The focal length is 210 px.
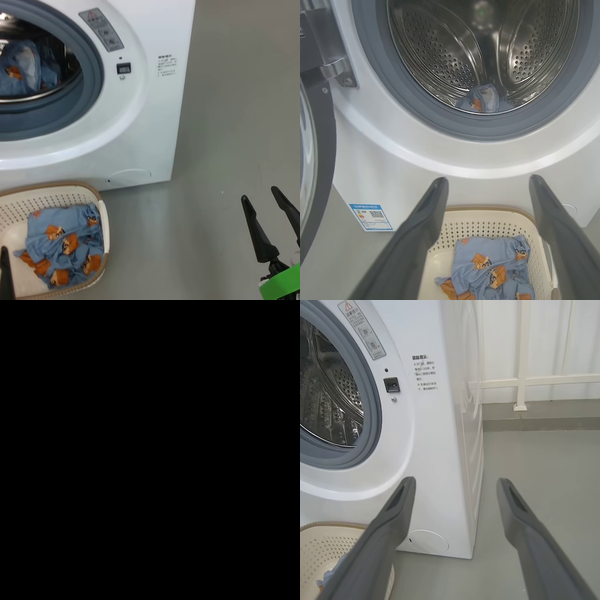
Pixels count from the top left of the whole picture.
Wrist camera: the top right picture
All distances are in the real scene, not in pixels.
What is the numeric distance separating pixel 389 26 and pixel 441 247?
0.46m

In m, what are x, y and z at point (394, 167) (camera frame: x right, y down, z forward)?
(-0.098, 0.031, 0.396)

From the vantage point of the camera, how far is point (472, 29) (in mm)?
508

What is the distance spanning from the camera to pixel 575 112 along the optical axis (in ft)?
1.00

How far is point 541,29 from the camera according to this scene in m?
0.48

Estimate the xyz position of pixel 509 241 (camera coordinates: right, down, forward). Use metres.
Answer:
(0.132, 0.206, 0.449)

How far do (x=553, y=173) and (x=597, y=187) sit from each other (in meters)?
0.12

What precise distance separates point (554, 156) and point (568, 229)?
325 mm

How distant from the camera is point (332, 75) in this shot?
0.934 ft

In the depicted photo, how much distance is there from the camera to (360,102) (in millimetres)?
340

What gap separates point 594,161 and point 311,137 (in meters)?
0.41

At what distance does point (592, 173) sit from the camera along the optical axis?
360 millimetres

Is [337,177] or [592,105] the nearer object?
[592,105]

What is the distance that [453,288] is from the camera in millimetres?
415

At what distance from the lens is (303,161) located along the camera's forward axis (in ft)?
0.63

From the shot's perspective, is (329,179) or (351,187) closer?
(329,179)

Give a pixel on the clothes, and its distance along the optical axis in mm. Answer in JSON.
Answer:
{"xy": [490, 267], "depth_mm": 417}
